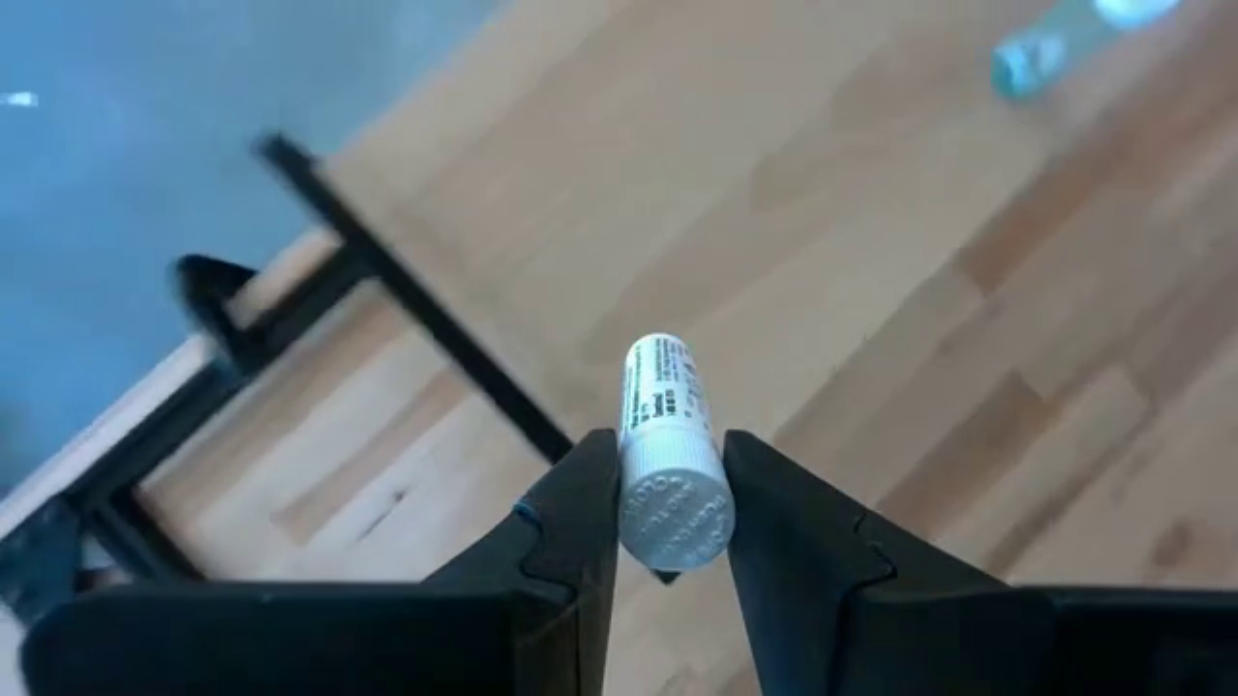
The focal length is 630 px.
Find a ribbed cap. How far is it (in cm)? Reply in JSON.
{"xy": [666, 445], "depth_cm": 9.5}
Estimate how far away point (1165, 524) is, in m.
0.394
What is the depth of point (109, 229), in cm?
113.5
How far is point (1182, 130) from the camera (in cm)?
40.6
